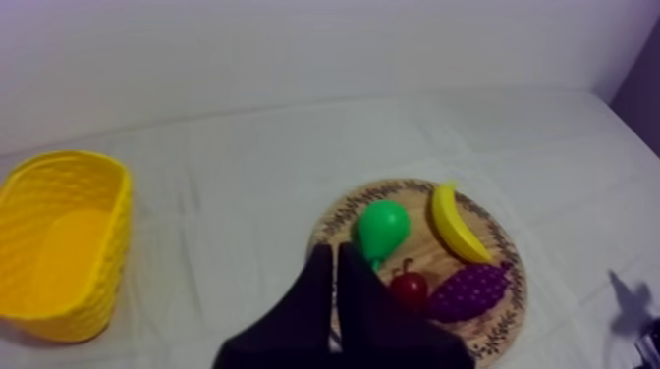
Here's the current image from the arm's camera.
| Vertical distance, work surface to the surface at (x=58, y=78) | 144 mm |
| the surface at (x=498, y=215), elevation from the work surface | 0 mm |
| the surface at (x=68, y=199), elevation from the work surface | 48 mm |
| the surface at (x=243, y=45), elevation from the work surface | 147 mm |
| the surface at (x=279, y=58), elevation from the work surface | 114 mm |
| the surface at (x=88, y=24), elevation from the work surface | 228 mm |
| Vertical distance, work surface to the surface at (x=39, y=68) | 172 mm |
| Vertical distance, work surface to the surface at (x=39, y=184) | 94 mm |
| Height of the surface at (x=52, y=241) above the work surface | 25 mm |
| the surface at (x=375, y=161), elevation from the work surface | 0 mm |
